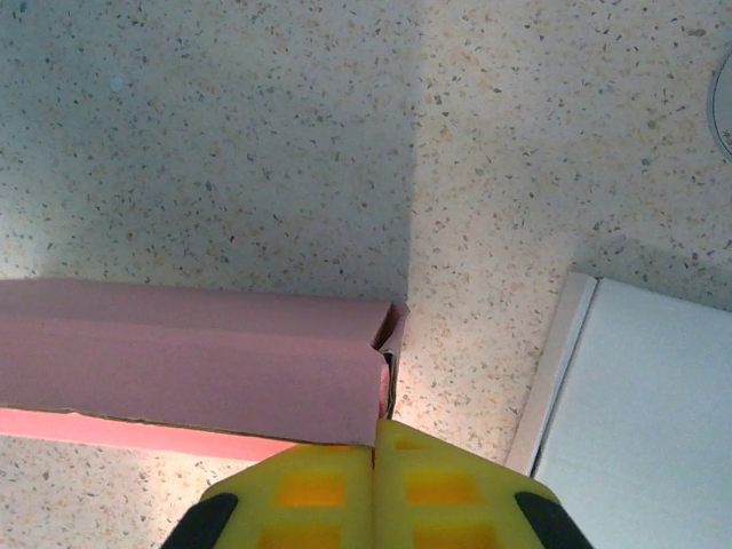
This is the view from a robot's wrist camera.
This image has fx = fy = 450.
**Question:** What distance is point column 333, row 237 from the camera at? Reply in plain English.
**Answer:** The camera is 228 millimetres from point column 333, row 237.

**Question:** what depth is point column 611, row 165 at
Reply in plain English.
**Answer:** Maybe 212 millimetres.

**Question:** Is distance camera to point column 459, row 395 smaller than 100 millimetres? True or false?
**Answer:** False

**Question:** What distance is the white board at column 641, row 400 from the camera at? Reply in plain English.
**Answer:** Estimated at 189 millimetres.

